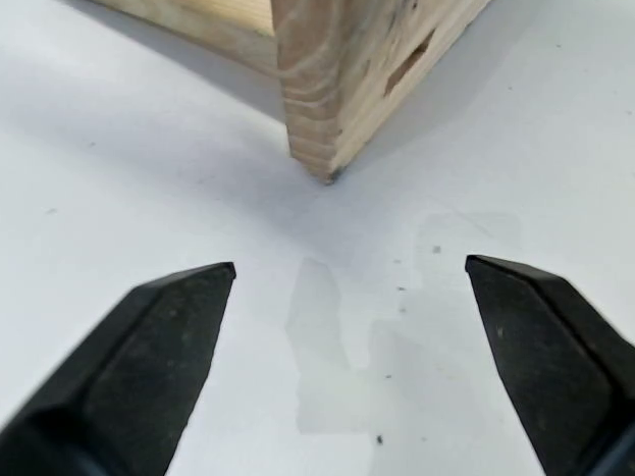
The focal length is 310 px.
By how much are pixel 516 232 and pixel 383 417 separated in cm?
10.9

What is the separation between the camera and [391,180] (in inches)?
6.51

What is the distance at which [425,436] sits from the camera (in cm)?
12.0

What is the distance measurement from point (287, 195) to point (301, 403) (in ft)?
0.326

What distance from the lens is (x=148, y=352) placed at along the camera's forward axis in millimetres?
61

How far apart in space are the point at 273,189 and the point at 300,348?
0.270 feet

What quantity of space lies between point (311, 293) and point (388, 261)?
0.134 feet

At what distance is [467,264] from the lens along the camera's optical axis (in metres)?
0.097

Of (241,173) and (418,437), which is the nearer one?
(418,437)

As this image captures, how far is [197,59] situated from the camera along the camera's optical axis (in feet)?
0.678

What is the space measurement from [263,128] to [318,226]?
0.229ft

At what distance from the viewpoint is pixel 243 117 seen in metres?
0.186

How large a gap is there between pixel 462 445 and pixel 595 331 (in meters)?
0.092

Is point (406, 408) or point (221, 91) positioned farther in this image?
point (221, 91)

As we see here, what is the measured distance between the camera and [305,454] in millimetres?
118

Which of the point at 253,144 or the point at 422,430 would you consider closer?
the point at 422,430

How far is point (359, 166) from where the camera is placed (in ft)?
0.558

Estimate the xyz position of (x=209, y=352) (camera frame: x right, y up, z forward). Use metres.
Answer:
(-0.029, -0.031, 0.083)

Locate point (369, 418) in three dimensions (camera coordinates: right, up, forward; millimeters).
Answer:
(22, -75, 124)

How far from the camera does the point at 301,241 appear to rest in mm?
153

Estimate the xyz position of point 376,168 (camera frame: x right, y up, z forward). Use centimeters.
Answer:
(3.2, 3.8, 16.9)
